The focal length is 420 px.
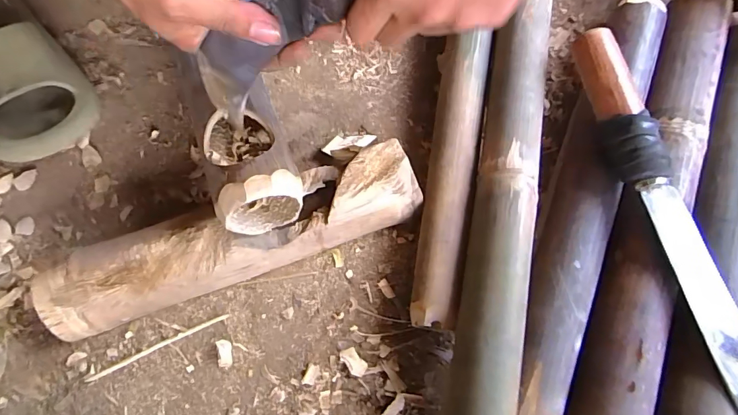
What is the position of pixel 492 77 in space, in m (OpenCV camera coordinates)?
(0.115, -0.121, 0.399)

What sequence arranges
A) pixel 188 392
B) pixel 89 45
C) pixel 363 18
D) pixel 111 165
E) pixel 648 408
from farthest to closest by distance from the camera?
pixel 89 45
pixel 111 165
pixel 188 392
pixel 648 408
pixel 363 18

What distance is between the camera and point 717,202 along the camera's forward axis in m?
0.35

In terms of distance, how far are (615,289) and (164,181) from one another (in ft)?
1.32

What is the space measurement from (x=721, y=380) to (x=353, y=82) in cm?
38.8

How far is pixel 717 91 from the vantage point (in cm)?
39.5

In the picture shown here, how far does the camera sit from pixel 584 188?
0.35 metres

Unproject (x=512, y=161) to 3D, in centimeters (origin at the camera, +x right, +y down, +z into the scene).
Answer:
(11.4, -3.6, 33.9)

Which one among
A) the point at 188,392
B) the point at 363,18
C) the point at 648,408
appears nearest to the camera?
the point at 363,18

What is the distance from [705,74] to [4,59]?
24.34 inches

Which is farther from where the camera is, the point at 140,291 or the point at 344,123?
the point at 344,123

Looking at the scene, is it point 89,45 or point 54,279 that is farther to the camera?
point 89,45

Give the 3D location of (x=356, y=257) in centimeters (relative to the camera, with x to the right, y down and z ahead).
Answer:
(-1.2, 4.6, 37.4)

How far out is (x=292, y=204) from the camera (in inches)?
13.20

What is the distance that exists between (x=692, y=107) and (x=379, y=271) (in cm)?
30.5

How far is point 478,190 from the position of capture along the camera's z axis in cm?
34.9

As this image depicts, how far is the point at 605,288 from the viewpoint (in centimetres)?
33.6

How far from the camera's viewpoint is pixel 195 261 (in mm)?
328

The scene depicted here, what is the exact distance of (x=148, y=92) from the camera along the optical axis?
41.9cm

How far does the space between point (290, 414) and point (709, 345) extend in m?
0.32

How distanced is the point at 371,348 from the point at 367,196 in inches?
5.05

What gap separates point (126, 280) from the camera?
0.32m

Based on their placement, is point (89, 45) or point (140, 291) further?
point (89, 45)
